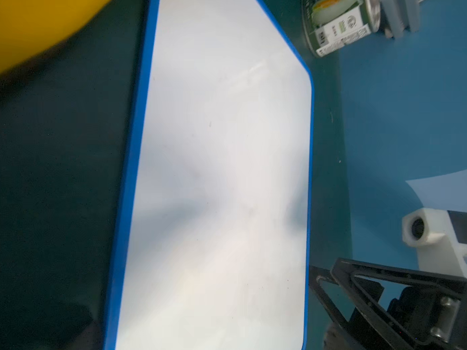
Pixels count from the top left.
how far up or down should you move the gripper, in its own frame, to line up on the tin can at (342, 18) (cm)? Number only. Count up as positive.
13.7
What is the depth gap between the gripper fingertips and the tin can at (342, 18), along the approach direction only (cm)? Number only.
23.0
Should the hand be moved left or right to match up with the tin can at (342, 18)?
right
